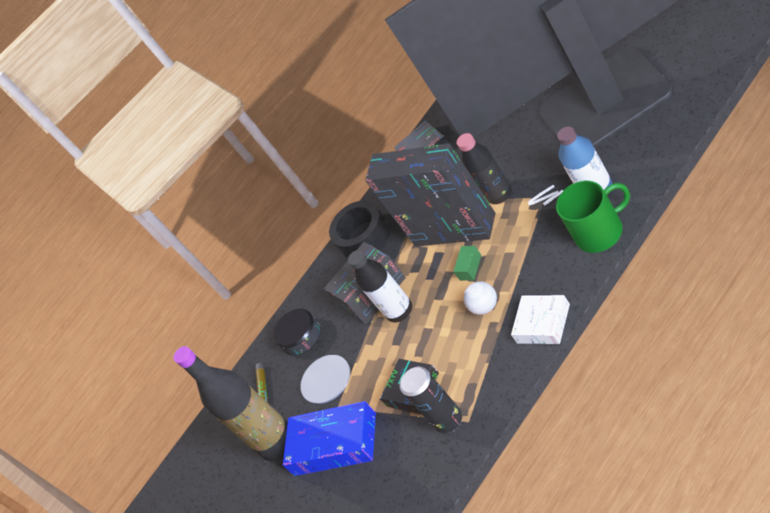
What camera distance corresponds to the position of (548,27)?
2212 millimetres

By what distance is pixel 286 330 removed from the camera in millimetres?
2357

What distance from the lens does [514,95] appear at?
2282mm

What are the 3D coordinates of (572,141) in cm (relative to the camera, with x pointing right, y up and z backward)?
(31.4, 19.3, -215.1)

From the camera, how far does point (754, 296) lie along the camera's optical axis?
2.972m

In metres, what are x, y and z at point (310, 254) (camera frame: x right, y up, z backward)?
(-0.219, 0.006, -3.749)

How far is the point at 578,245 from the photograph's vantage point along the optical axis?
2187 millimetres

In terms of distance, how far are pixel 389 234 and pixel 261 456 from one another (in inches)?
19.27

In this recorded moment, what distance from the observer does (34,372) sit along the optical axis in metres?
4.018

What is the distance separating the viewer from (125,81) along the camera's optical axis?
4.753m

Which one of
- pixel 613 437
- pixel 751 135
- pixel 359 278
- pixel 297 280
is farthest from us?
pixel 297 280

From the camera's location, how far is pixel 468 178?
224.7cm

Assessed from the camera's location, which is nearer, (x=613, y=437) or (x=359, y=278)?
(x=359, y=278)

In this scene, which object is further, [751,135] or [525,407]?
[751,135]

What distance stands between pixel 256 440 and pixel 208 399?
13.4cm

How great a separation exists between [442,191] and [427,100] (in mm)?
1731

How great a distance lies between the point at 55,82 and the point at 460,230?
1.755 m
